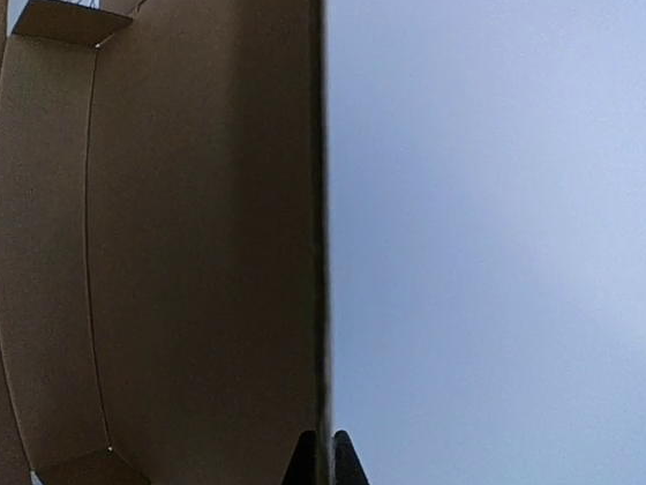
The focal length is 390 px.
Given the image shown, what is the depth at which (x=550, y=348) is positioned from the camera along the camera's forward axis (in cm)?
33.5

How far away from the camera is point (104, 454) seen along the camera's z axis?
189 mm

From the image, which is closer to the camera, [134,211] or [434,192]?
[134,211]

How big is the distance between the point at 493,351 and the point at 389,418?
14.2 centimetres

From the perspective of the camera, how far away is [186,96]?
0.128 m

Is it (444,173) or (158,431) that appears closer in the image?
(158,431)

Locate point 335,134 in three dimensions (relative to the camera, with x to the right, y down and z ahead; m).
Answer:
(0.012, -0.108, 0.386)

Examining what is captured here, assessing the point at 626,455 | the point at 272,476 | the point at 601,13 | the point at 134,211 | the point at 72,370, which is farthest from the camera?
the point at 626,455

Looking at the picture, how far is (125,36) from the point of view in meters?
0.153

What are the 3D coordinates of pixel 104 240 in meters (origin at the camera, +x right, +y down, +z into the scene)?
(-0.106, -0.001, 0.172)

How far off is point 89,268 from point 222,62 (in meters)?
0.135

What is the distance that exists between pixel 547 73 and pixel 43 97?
15.25 inches

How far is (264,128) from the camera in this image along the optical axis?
109mm

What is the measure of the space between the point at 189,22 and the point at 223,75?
0.032 metres

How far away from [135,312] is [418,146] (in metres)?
0.289

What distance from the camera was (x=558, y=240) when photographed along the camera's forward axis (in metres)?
0.320

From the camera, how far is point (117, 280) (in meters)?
0.168

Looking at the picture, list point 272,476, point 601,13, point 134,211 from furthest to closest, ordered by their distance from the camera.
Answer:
point 601,13 → point 134,211 → point 272,476

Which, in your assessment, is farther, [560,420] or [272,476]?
[560,420]

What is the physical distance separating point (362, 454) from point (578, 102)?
0.452m

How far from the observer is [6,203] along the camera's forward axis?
15.1cm

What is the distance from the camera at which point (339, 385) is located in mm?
430

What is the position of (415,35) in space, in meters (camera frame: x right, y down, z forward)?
(0.090, -0.200, 0.339)
